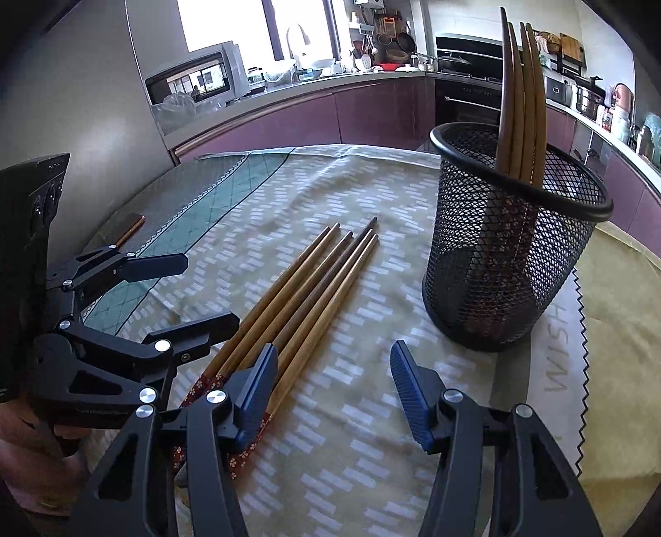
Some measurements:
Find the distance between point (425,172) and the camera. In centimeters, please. 23.9
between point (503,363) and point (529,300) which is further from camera point (503,363)
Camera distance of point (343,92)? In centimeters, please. 89.4
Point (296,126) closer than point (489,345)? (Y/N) N
